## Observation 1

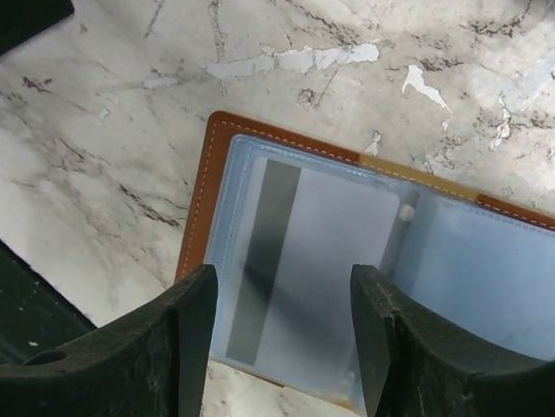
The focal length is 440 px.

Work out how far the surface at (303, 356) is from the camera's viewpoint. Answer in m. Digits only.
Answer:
0.180
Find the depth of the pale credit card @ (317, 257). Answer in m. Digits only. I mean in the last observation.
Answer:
0.168
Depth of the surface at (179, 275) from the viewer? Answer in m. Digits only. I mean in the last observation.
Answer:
0.191
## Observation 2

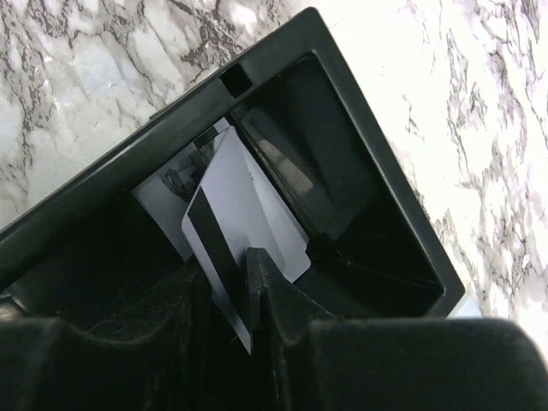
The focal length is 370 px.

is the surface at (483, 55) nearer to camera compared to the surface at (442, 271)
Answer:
no
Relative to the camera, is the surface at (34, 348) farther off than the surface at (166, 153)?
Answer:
no
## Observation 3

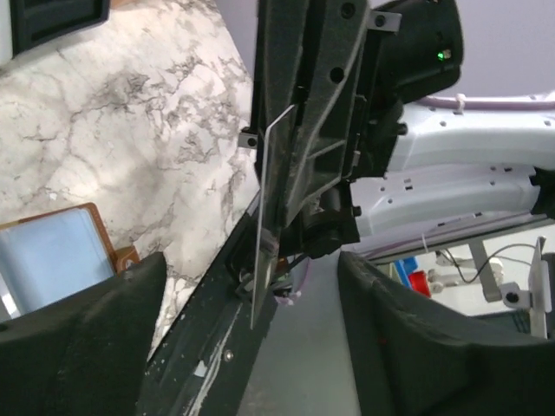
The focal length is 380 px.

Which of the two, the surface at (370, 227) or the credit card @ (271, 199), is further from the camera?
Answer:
surface at (370, 227)
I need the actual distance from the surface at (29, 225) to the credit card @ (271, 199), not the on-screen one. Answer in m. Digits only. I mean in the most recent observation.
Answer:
0.174
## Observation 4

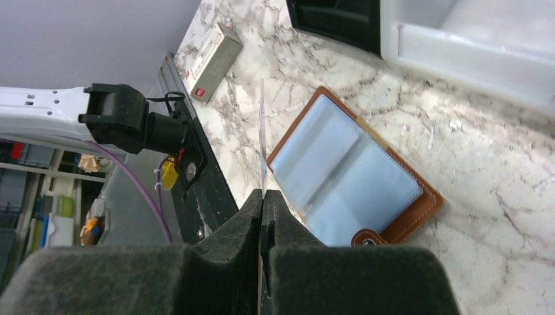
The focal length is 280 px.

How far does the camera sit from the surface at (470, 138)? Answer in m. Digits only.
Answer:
0.182
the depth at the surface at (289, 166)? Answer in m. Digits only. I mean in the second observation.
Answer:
0.161
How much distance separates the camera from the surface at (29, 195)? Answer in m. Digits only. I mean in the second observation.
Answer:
0.140
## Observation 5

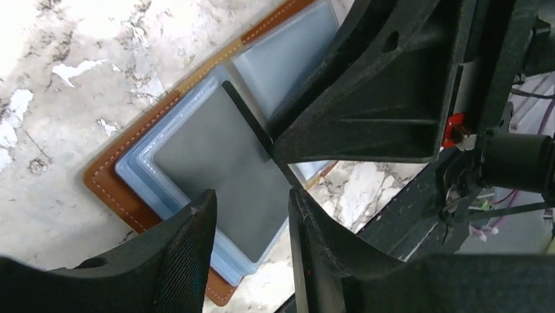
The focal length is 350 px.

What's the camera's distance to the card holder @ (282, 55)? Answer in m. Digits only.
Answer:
0.189
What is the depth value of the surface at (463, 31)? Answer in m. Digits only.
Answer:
0.135
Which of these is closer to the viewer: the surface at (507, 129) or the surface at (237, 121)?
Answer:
surface at (237, 121)
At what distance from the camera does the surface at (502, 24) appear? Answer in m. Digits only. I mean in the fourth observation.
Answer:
0.181
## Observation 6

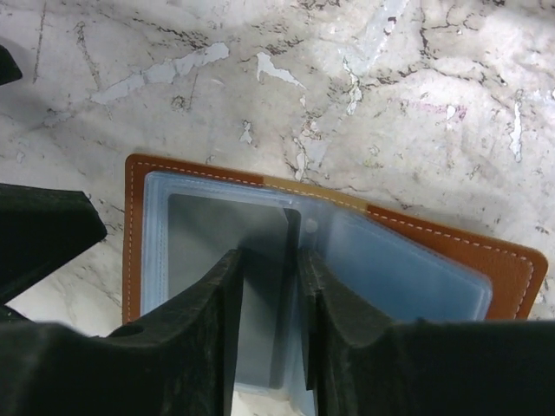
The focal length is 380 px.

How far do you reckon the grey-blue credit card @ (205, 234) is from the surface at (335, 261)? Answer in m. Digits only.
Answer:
0.053
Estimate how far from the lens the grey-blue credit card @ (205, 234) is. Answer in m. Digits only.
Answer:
0.152
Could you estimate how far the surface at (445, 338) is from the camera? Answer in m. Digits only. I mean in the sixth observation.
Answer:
0.032
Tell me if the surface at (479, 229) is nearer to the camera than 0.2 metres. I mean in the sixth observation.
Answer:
yes
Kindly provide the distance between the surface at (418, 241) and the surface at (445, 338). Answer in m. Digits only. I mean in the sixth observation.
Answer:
0.114
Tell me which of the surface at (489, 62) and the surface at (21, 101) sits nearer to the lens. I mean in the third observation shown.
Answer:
surface at (21, 101)
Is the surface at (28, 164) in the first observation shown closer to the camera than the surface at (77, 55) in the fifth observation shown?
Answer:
no
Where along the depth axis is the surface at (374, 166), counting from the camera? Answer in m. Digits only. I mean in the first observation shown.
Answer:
0.157
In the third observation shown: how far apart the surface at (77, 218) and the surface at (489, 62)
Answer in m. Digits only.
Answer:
0.659
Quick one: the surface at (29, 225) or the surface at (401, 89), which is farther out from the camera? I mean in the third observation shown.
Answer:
surface at (401, 89)
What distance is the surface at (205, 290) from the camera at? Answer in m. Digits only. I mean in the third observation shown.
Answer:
0.403
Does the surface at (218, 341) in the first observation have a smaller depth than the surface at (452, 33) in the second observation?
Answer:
yes
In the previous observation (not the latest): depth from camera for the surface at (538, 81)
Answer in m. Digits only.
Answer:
0.509
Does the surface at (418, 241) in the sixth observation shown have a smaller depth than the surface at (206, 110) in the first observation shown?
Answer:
yes
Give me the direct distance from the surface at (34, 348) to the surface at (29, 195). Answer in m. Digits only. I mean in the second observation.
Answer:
0.134
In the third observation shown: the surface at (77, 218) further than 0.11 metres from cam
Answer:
yes
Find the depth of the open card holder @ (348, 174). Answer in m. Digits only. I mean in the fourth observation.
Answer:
0.232
